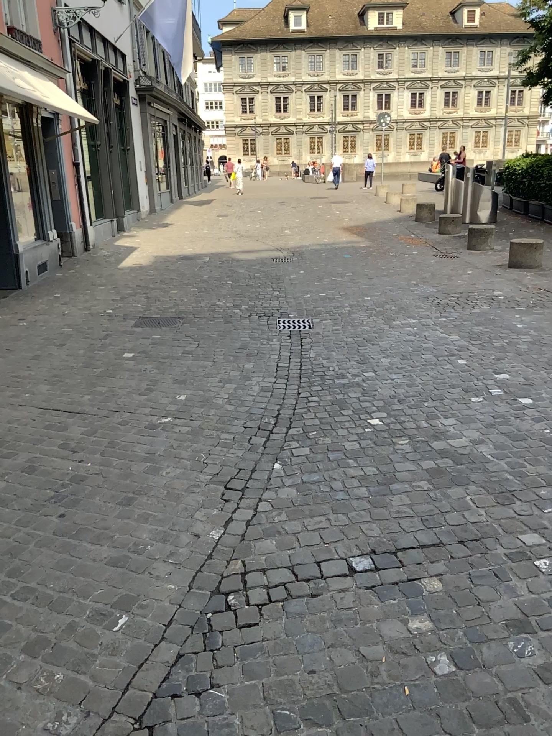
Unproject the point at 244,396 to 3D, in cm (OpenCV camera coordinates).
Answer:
(-22, 27, 448)

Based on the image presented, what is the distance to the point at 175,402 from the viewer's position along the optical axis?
14.4 feet

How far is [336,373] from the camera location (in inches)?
192

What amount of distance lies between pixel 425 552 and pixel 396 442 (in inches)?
43.3

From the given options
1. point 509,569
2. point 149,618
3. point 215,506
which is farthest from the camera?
point 215,506

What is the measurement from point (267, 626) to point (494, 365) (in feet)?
10.9

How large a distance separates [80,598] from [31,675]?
0.39m

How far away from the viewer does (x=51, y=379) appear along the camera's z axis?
4.88 m

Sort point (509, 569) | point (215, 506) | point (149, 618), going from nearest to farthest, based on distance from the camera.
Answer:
point (149, 618), point (509, 569), point (215, 506)

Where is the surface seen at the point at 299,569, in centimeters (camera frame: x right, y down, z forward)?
(10, 86, 251)

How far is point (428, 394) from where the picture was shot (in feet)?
14.2

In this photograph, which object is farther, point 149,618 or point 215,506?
point 215,506

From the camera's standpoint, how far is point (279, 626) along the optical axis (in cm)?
218

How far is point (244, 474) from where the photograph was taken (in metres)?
3.35

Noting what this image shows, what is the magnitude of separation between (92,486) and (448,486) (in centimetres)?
184

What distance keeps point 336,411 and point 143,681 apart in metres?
2.43

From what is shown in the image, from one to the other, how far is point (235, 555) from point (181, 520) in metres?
0.40

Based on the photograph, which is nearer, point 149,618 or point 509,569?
point 149,618

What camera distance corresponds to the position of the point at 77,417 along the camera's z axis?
4.11m

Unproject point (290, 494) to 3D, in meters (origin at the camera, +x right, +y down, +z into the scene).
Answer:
(0.08, 0.69, 3.12)

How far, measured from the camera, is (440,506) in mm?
2914

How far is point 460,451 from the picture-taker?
3455 mm
